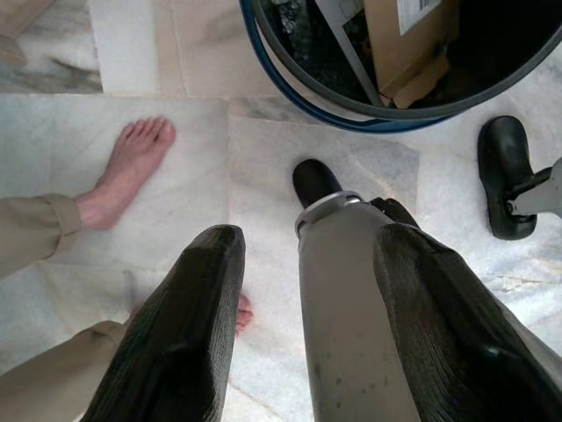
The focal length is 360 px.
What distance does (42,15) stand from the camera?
647 millimetres

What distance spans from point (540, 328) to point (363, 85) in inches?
20.68

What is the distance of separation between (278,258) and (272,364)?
0.207 m

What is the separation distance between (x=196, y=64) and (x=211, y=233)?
0.604 m

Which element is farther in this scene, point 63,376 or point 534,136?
point 534,136

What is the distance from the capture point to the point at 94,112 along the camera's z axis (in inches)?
26.08

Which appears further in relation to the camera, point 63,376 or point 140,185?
point 140,185

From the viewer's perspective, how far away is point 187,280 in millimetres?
69

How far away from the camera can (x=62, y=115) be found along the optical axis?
26.46 inches

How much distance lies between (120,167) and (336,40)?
16.60 inches

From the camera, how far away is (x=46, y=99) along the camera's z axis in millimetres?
672

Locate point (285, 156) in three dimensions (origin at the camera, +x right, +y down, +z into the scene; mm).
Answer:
(4, -90, 618)

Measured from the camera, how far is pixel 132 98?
64.9 cm

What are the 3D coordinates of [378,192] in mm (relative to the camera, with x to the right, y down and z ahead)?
(161, -27, 610)

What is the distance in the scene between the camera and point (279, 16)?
1.318ft

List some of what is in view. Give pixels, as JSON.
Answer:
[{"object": "bin", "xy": [299, 83]}]

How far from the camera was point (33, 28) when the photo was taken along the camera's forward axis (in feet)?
2.146
